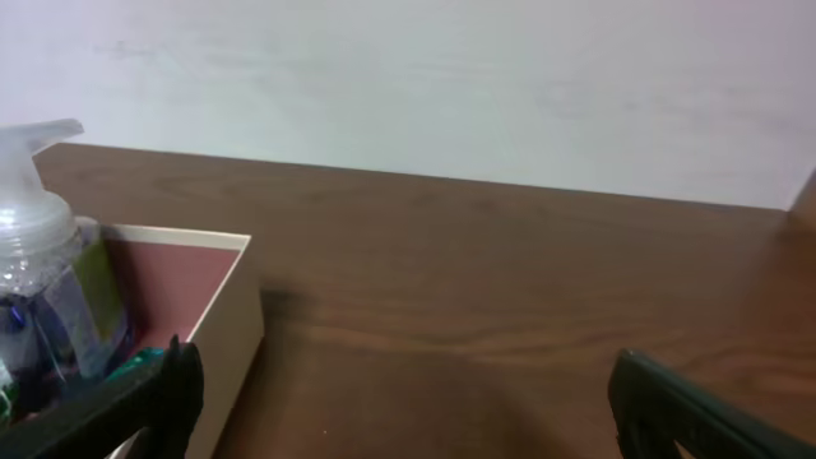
**Question:** camera to the bottle at pixel x=38, y=242 distance pls
Tell me briefly.
**Answer:** The distance between the lens and the bottle at pixel x=38, y=242 is 22 cm.

**Question:** Do we move right or left to line up with the bottle at pixel x=38, y=242? Tell me briefly.
**Answer:** The lateral correction needed for the bottle at pixel x=38, y=242 is to the left.

